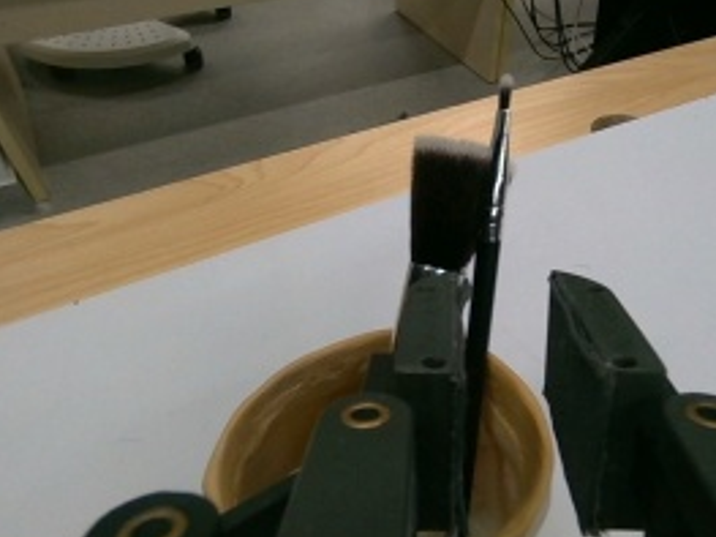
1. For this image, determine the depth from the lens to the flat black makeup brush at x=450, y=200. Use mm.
around 131 millimetres
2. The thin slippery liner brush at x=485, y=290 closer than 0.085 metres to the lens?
no
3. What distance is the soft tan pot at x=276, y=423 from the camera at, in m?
around 0.145 metres
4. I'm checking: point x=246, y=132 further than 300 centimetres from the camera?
no
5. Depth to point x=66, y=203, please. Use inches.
around 53.7 inches
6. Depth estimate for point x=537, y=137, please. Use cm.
around 39.3 centimetres
